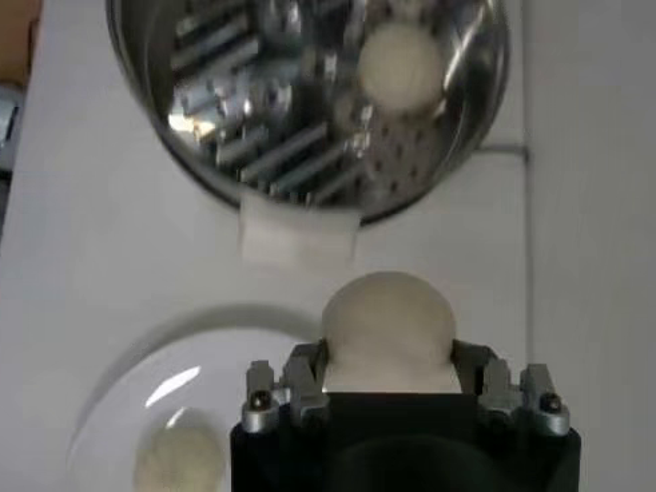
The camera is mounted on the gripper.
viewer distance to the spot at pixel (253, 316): 52 cm
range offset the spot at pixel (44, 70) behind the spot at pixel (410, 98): 17 cm
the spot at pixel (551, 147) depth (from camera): 53 cm
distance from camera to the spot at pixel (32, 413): 48 cm
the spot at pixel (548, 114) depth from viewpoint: 54 cm
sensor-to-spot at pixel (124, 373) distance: 49 cm
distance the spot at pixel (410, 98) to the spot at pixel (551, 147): 26 cm
